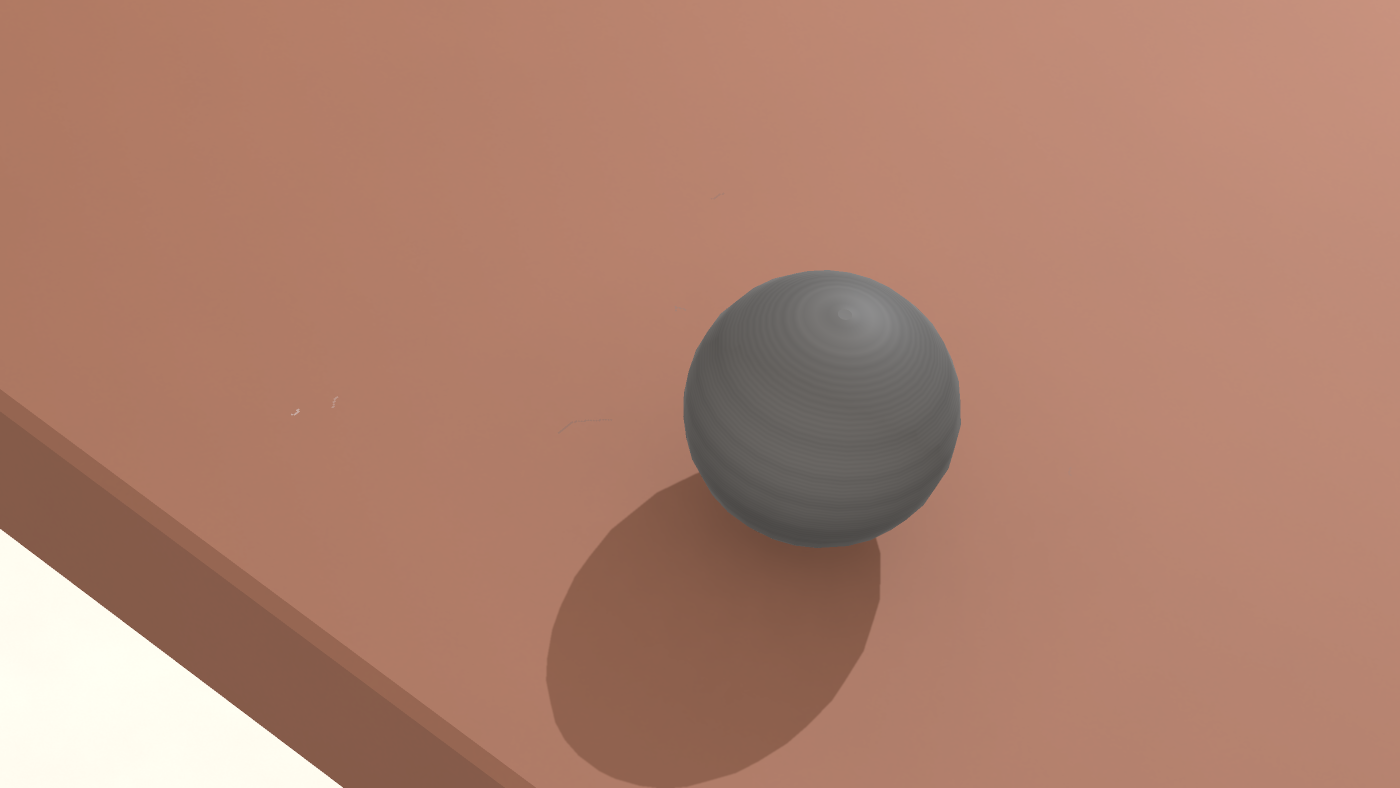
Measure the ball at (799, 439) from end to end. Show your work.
True span ~ 4.2 cm
Edge pixels: (743, 522), (900, 295)
Span in the image = sqrt((900 - 743)**2 + (522 - 295)**2) = 276 px
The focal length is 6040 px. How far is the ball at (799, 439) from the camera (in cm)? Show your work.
Distance = focal length * true span / span in the image = 6040 * 4.2 / 276 = 91.9 cm
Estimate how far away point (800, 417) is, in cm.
91.0
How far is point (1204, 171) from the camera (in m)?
1.01
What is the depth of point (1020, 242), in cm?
99.3
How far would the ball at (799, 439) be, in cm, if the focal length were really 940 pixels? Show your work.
Distance = focal length * true span / span in the image = 940 * 4.2 / 276 = 14.3 cm
